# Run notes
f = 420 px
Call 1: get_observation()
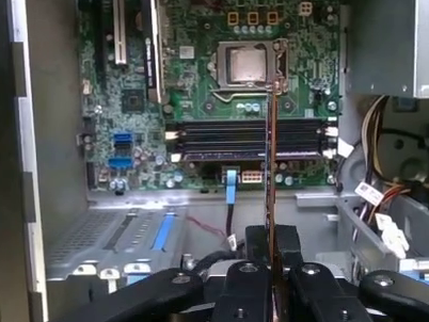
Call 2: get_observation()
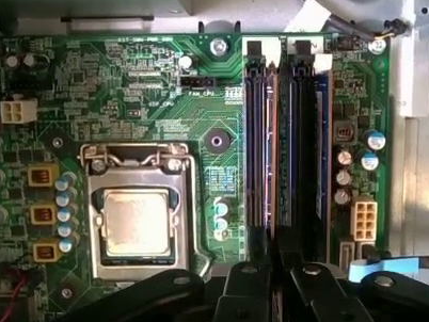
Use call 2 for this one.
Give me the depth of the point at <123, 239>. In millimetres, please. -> about 204 millimetres
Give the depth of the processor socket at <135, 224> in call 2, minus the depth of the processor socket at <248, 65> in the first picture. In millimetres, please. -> -187 millimetres
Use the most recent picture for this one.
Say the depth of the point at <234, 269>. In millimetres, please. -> about 128 millimetres
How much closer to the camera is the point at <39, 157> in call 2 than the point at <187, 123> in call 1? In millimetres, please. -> 197 millimetres
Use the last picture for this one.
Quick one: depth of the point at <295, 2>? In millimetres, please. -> about 192 millimetres
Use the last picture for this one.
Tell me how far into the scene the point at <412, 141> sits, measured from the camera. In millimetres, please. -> about 209 millimetres
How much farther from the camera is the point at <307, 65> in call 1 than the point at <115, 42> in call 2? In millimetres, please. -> 201 millimetres
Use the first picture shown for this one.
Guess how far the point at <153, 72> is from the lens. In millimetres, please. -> about 328 millimetres
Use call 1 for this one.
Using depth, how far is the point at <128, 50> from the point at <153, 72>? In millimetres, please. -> about 79 millimetres
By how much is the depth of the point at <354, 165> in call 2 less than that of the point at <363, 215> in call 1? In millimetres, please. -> 209 millimetres
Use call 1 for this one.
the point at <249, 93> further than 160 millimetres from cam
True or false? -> true
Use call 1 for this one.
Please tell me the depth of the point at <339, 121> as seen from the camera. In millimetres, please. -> about 411 millimetres
